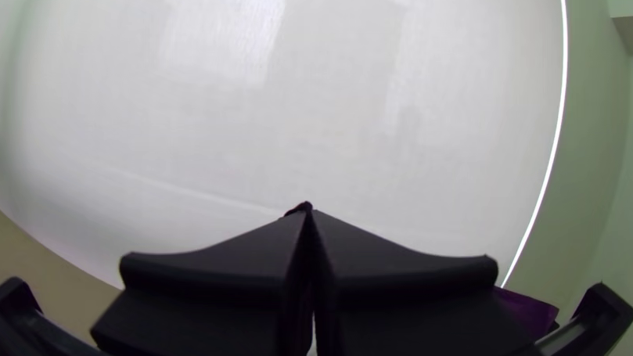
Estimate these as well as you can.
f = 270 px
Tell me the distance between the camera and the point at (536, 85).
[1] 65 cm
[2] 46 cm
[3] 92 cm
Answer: 2
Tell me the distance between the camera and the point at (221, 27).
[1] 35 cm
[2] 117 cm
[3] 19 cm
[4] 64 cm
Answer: 1
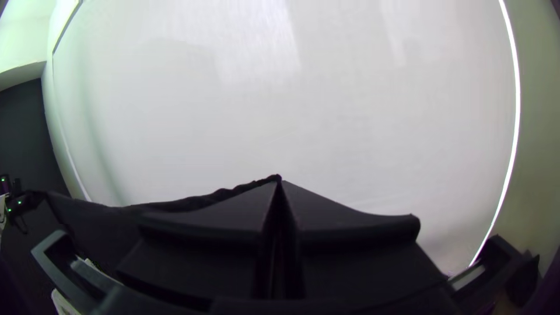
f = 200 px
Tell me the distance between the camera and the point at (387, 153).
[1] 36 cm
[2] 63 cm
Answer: 1
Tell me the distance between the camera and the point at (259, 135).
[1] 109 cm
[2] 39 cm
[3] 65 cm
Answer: 2
